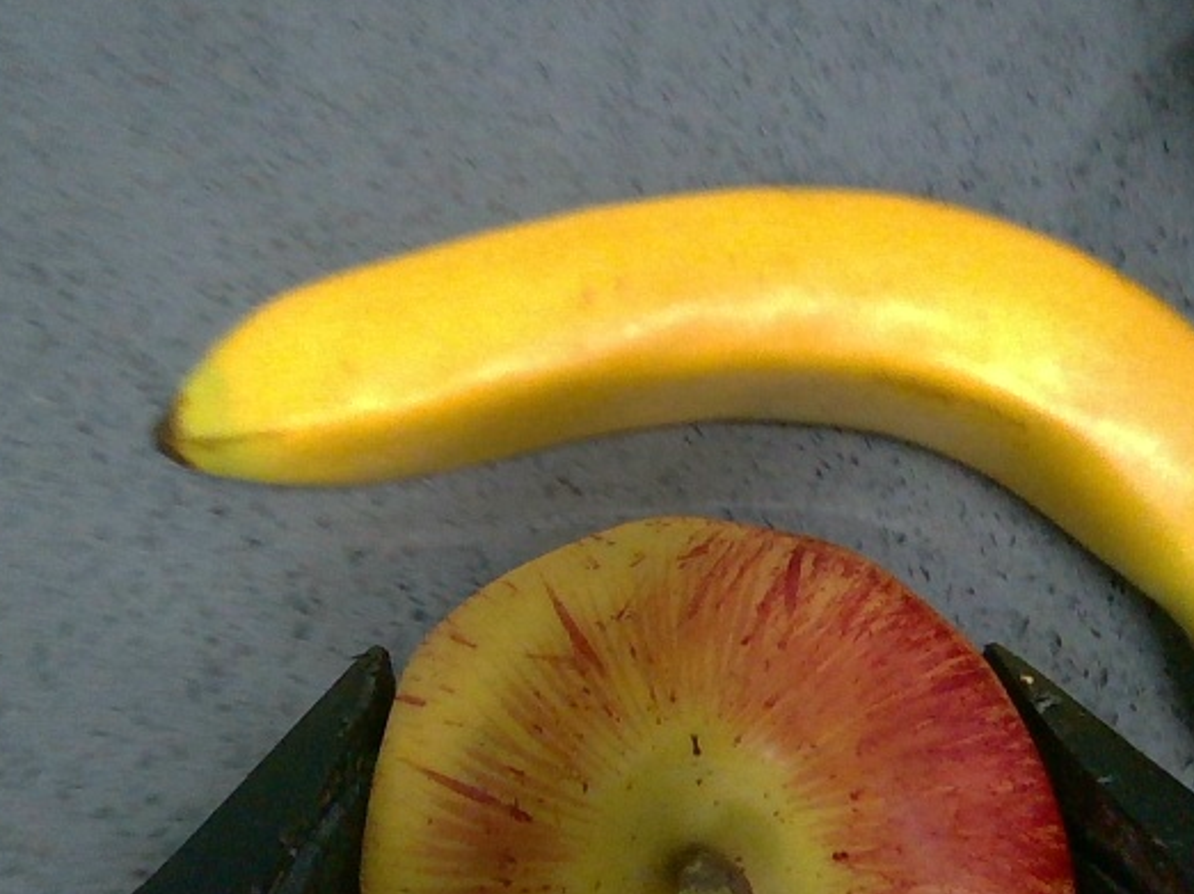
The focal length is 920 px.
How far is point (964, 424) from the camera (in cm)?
15.1
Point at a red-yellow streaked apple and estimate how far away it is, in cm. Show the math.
Pixel: (696, 767)
Edge pixels: (378, 762), (1039, 762)
Span in the image = 1039 - 378 = 661 px
Physical span ≈ 5.5 cm
Depth = focal length · physical span / span in the image = 920 · 5.5 / 661 = 7.7 cm
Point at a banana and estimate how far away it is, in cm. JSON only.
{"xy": [941, 328], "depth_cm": 14.3}
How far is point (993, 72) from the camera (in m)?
0.213
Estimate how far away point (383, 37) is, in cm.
22.7
